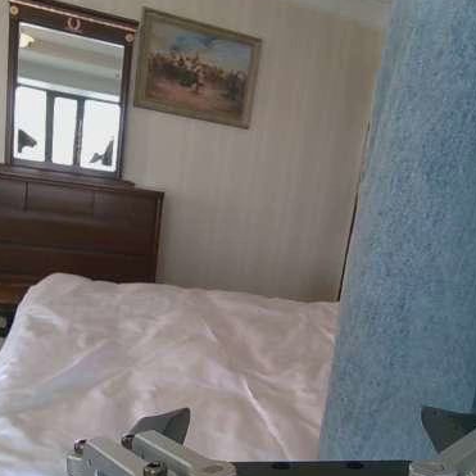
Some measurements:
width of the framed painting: 0.80 m
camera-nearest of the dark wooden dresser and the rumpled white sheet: The rumpled white sheet
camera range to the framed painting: 3.35 m
